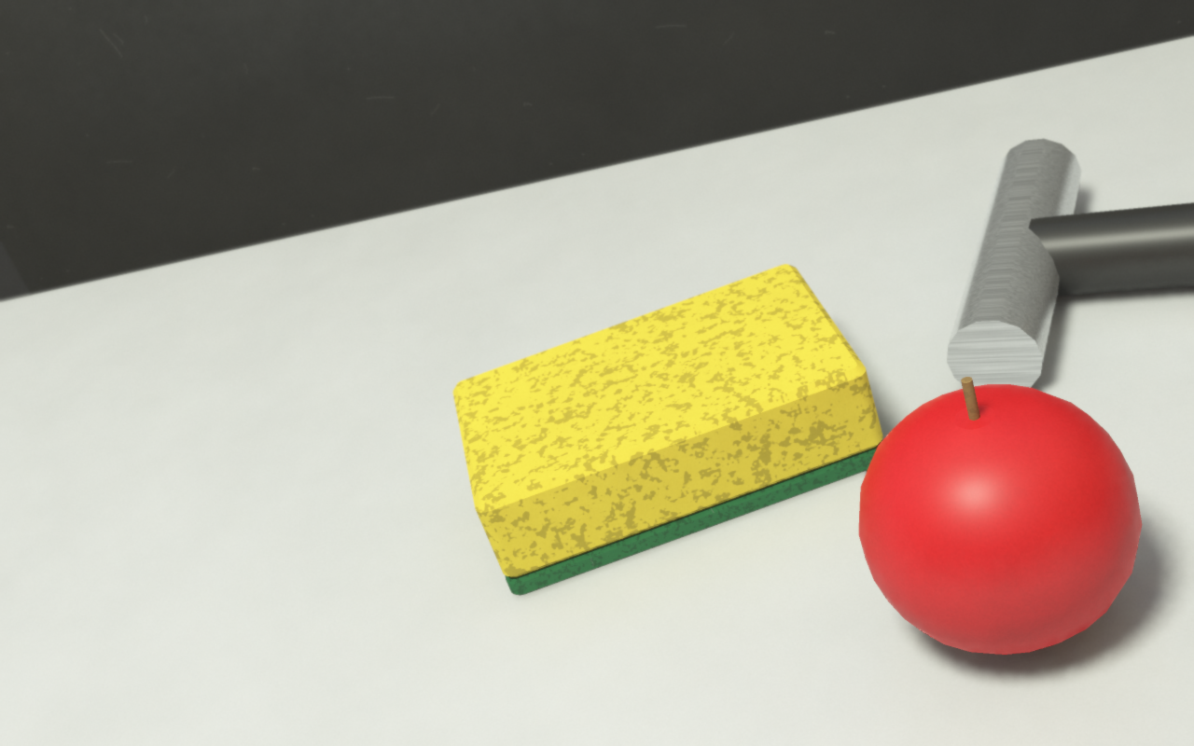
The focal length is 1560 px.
Between the spot at (x=344, y=71) and the spot at (x=1046, y=196), how far is it?
A. 77.0 cm
B. 48.3 cm
C. 30.3 cm
D. 19.0 cm
B. 48.3 cm
From where the camera sits, does the sponge near (x=663, y=427) lie nearer than the spot at (x=324, y=218)?
A. Yes
B. No
A. Yes
please estimate depth for the hammer near (x=1054, y=262)
A. 28.6 cm
B. 46.8 cm
B. 46.8 cm
At what distance from the camera does the spot at (x=1046, y=196) appear?
A. 32.9 cm
B. 49.0 cm
B. 49.0 cm
